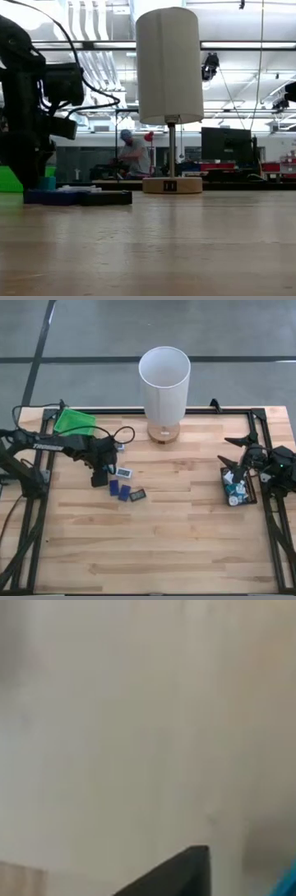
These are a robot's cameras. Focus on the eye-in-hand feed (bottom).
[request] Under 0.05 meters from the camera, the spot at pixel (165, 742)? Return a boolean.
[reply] false
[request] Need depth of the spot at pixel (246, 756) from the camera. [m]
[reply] ~0.108 meters
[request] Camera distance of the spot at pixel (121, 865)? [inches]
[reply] ~4.6 inches
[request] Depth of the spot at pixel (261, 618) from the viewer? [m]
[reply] ~0.104 meters
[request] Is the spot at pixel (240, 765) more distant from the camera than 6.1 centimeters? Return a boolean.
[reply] true
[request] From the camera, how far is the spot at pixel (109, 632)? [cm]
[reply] ~11.2 centimeters
